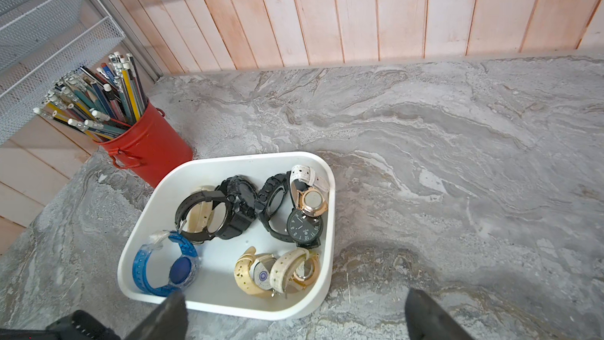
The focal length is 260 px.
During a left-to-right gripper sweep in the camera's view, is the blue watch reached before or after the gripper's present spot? before
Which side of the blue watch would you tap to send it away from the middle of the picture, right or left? right
